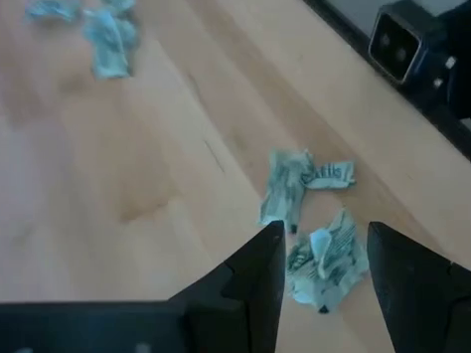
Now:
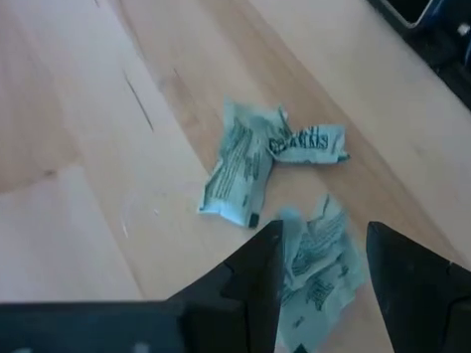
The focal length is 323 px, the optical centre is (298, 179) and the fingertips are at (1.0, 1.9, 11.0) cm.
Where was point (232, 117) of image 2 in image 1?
[275, 161]
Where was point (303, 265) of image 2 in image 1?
[328, 263]
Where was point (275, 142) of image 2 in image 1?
[305, 176]
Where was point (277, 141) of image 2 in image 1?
[306, 175]
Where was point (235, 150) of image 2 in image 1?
[278, 182]
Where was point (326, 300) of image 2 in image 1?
[341, 280]
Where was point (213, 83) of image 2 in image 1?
[261, 137]
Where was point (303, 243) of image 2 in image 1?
[329, 248]
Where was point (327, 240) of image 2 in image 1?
[344, 244]
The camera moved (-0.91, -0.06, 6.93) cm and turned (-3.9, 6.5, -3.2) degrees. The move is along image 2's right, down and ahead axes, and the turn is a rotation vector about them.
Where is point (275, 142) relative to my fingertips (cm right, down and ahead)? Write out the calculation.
In image 1: (305, 176)
Lens distortion: small
Without the rotation = (305, 176) rotated by (3.9, -6.5, 3.2) degrees = (269, 153)
Shift in y = 153 - 142 = 11 px
Pixels from centre = 153 - 179 = -26 px
Depth = (focal length * move down - pixels from centre * move ahead) / shift = (323 * (-0.06) - (-26) * 6.93) / 11 = (-19.38 - (-180.18)) / 11 = 160.8 / 11 = 14.6 cm
Right of the camera = (x - centre x) * depth / focal length = (275 - 298) * 14.6 / 323 = -1.0 cm
Down from the camera = (y - centre y) * depth / focal length = (142 - 179) * 14.6 / 323 = -1.7 cm
Offset = (right, down, depth) - fingertips = (-1.0, -1.7, 14.6) - (1.0, 1.9, 11.0) = (-2.0, -3.6, 3.6) cm
Is that point where the fingertips would close? no
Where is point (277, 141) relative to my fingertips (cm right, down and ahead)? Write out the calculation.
In image 1: (306, 175)
Lens distortion: small
Without the rotation = (306, 175) rotated by (3.9, -6.5, 3.2) degrees = (270, 152)
Shift in y = 152 - 141 = 11 px
Pixels from centre = 152 - 179 = -27 px
Depth = (focal length * move down - pixels from centre * move ahead) / shift = (323 * (-0.06) - (-27) * 6.93) / 11 = (-19.38 - (-187.11)) / 11 = 167.73 / 11 = 15.2 cm
Right of the camera = (x - centre x) * depth / focal length = (277 - 298) * 15.2 / 323 = -1.0 cm
Down from the camera = (y - centre y) * depth / focal length = (141 - 179) * 15.2 / 323 = -1.8 cm
Offset = (right, down, depth) - fingertips = (-1.0, -1.8, 15.2) - (1.0, 1.9, 11.0) = (-2.0, -3.7, 4.2) cm
Is that point where the fingertips would close? no
